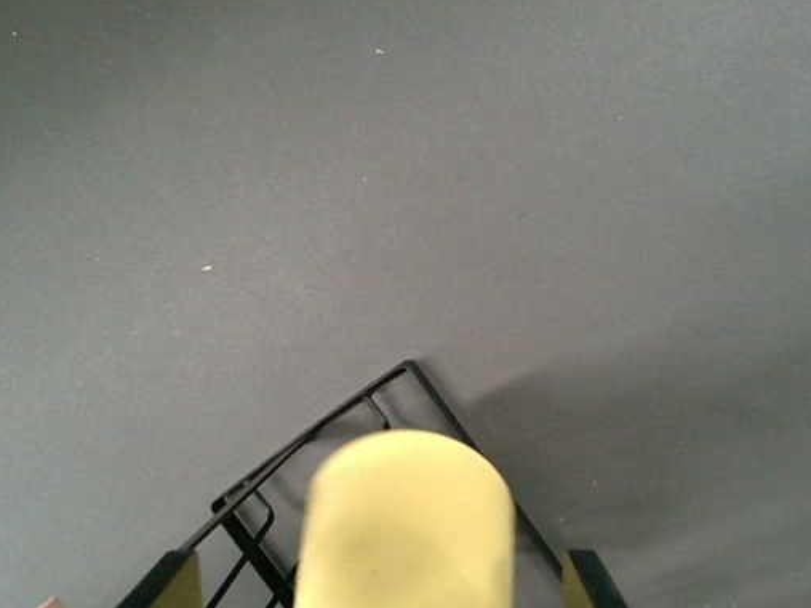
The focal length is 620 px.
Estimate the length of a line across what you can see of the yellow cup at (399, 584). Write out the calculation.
True span: about 6.5 cm
Opposite edges: (297, 579), (514, 590)
Apparent span = sqrt((514 - 297)^2 + (590 - 579)^2) = 217 px
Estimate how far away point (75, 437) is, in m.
0.34
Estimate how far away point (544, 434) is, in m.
0.29
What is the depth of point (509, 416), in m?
0.29
